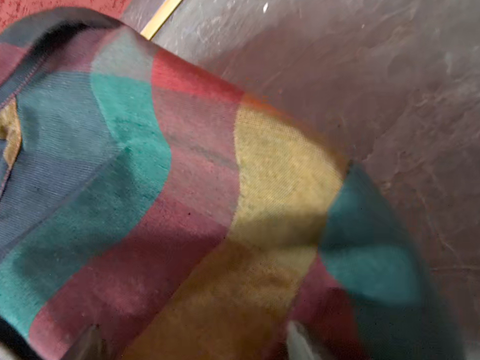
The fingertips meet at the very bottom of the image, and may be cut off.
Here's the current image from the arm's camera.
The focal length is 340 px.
how far left or right do the fingers have to go to be in line with the fabric at pixel x=106, y=189
a) 3.9 cm to the left b) 3.9 cm to the right
Answer:
a) 3.9 cm to the left
Give me the range from the camera to the fabric at pixel x=106, y=189.
a) 8.0 cm b) 4.4 cm c) 14.8 cm
Answer:
c) 14.8 cm
